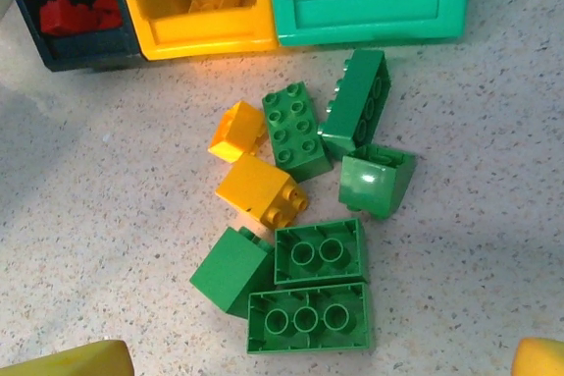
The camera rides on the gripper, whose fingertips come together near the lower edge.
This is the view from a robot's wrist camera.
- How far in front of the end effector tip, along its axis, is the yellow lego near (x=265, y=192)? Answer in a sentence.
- That'd be 134 mm.
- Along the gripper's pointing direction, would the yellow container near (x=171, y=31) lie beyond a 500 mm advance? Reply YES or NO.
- NO.
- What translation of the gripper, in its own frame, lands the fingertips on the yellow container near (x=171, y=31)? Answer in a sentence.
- The gripper should go 113 mm left, 70 mm up and 255 mm forward.
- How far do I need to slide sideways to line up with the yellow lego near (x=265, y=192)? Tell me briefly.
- Around 30 mm left.
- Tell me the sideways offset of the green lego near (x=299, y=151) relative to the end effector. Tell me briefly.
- Probably 12 mm left.
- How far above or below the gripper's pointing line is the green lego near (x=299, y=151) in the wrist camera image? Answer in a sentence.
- I'd say 3 mm up.
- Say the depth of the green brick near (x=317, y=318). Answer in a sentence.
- Its depth is about 192 mm.
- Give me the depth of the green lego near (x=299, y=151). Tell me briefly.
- About 237 mm from the camera.
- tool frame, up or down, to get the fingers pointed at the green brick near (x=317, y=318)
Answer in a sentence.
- For pointing at the green brick near (x=317, y=318), the required vertical shift in the gripper's own frame is down.
